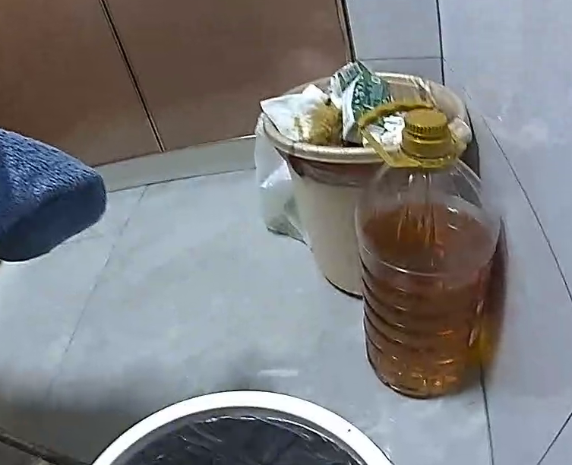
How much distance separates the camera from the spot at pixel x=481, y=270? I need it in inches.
17.6
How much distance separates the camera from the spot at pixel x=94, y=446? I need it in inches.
23.1
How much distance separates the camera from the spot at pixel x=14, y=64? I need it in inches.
36.2
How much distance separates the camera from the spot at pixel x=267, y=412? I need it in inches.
12.1
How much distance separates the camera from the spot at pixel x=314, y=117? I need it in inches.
25.3
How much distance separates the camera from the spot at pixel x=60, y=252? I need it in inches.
39.6
